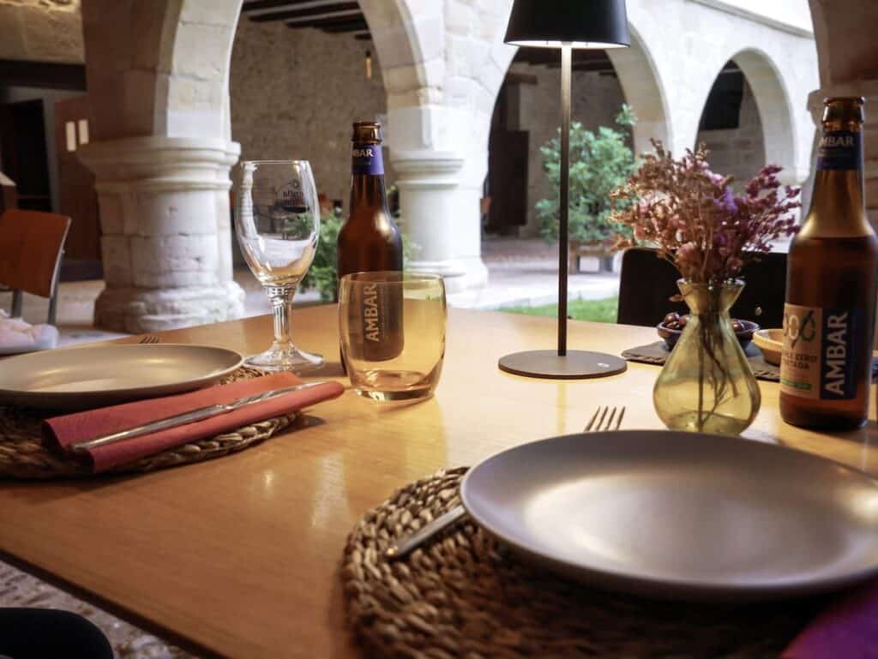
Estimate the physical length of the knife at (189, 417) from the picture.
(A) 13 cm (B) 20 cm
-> B
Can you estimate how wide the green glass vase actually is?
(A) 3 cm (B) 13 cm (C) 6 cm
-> C
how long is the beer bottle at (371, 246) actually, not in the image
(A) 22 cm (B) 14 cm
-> A
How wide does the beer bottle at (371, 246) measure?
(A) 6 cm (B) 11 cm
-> A
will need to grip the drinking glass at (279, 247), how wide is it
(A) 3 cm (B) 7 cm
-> B
